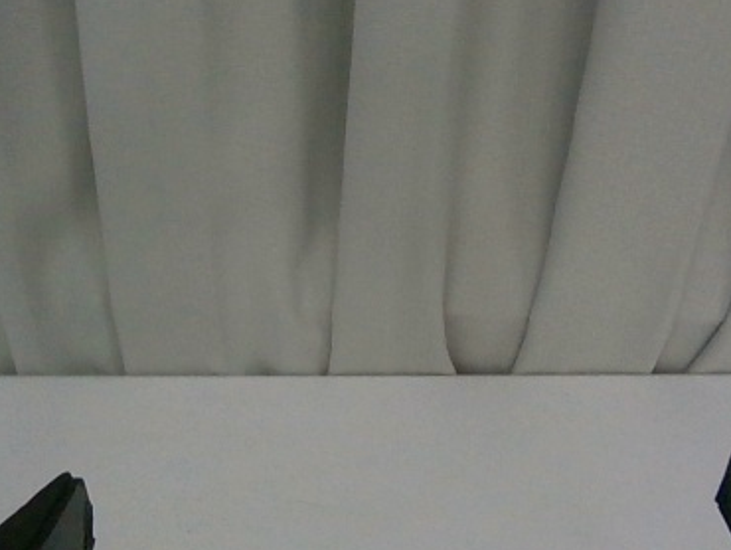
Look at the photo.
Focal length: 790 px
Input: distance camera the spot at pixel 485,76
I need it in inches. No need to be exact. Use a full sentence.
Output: The camera sees the spot at pixel 485,76 at a depth of 18 inches.
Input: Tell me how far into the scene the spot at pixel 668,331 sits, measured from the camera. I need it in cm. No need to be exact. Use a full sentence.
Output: The spot at pixel 668,331 has a depth from the camera of 56 centimetres.
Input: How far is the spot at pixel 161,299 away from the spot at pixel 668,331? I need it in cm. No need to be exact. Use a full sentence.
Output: In the real scene, the spot at pixel 161,299 and the spot at pixel 668,331 are separated by 35 centimetres, point to point.
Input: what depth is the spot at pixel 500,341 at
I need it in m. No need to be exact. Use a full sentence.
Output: The z-distance from the camera to the spot at pixel 500,341 is 0.57 metres.
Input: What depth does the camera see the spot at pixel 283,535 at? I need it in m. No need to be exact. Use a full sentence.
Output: Measured from the camera, the spot at pixel 283,535 is 0.44 metres away.
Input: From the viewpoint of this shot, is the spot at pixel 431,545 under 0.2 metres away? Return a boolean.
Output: False
